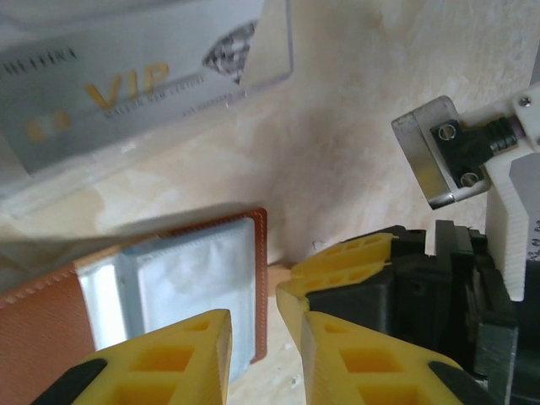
Relative to the gripper, how far over to the left or right is the brown leather at [45, 332]? Roughly is fine. Say it as you would aloud.
Answer: left by seventy-nine millimetres
The brown leather at [45, 332] — depth? Roughly is fine. Say it as you would aloud.
Answer: one hundred seventeen millimetres
